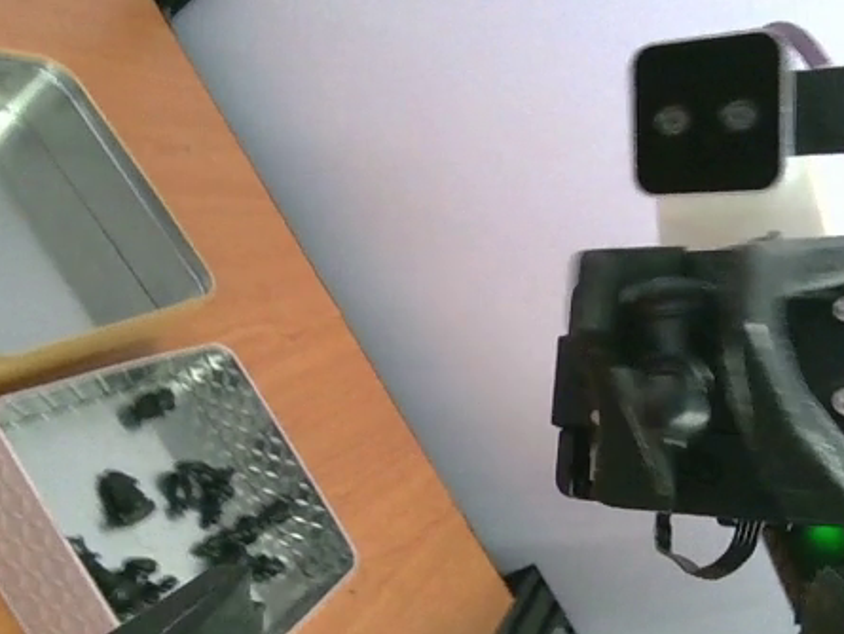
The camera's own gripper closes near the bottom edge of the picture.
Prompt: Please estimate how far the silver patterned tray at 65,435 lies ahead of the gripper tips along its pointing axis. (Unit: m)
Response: 0.267

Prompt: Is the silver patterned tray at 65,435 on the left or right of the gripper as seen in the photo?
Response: left

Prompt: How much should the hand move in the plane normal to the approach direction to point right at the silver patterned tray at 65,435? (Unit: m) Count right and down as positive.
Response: (-0.252, 0.141)

